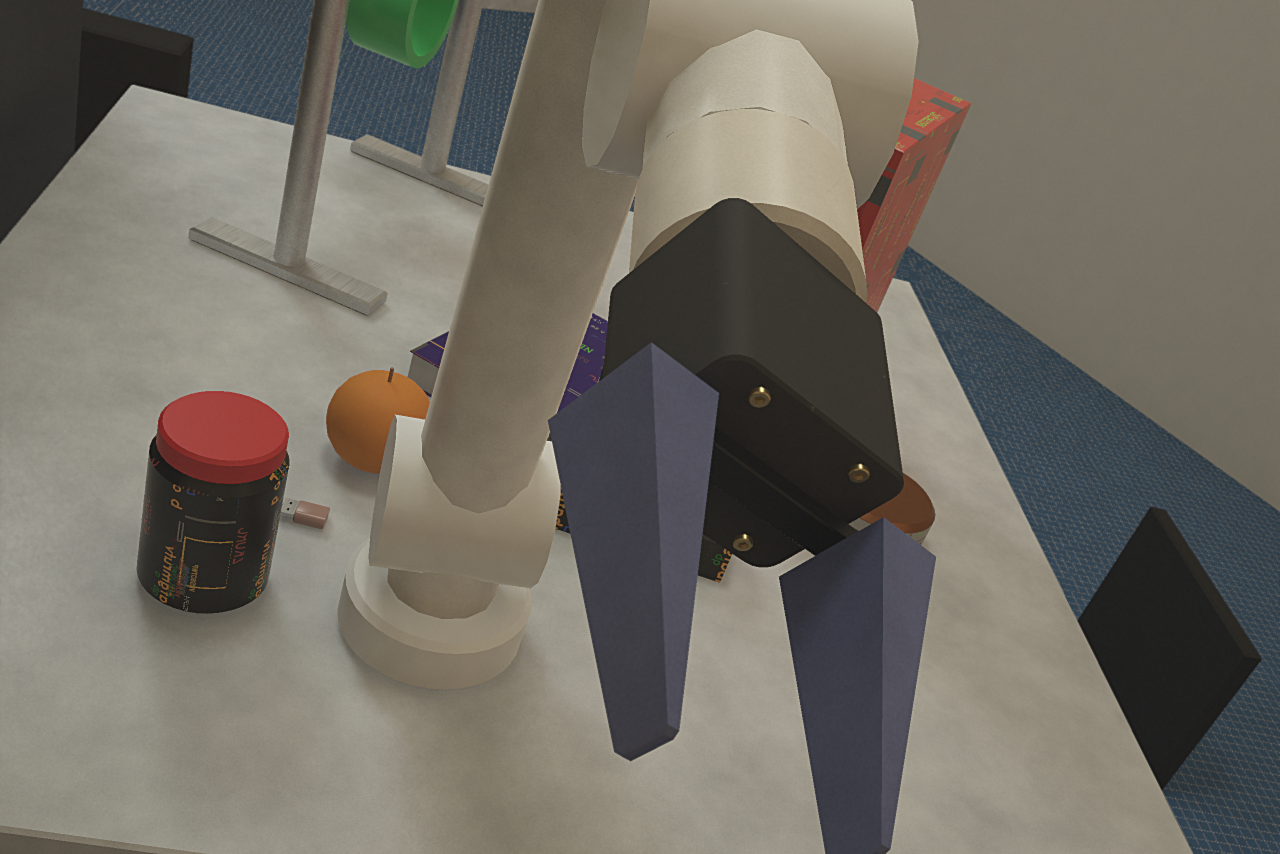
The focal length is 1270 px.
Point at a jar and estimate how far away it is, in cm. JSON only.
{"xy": [212, 501], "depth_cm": 64.2}
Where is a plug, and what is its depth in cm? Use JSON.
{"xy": [305, 513], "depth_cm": 76.9}
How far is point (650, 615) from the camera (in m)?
0.234
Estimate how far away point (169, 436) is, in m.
0.637
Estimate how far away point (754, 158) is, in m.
0.333
